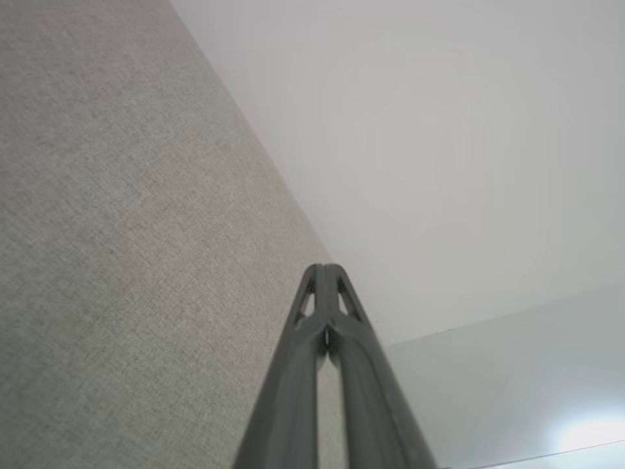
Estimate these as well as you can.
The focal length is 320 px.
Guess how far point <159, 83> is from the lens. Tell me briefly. 27.4 centimetres, roughly.
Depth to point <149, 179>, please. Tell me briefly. Maybe 22.2 centimetres.
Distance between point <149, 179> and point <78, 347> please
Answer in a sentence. My estimate is 11.4 centimetres.
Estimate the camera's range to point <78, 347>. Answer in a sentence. Its depth is about 15.3 centimetres.
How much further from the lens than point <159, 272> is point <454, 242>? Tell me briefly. 47.0 centimetres, approximately.
